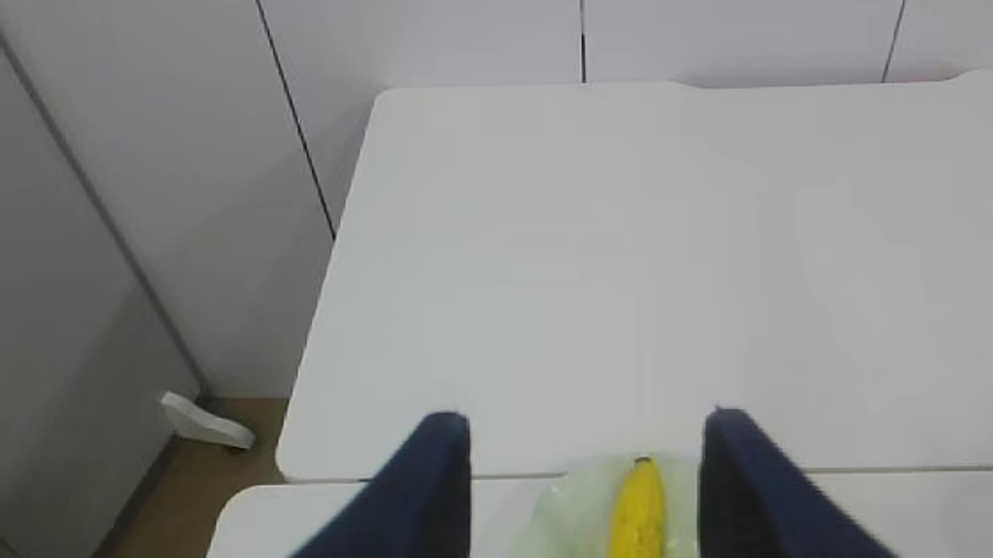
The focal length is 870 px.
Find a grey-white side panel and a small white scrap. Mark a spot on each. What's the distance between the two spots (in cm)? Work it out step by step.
Grey-white side panel: pixel (89, 309), depth ≈ 138.2 cm
Small white scrap: pixel (204, 420), depth ≈ 161.7 cm
Difference in the image plane ≈ 23.8 cm
Depth difference = 161.7 − 138.2 = 23.5 cm
Distance = √(difference in the image plane² + depth difference²) = √(23.8² + 23.5²) = 33.4 cm
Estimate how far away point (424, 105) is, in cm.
114.5
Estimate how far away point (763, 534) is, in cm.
8.7
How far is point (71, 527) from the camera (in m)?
1.41
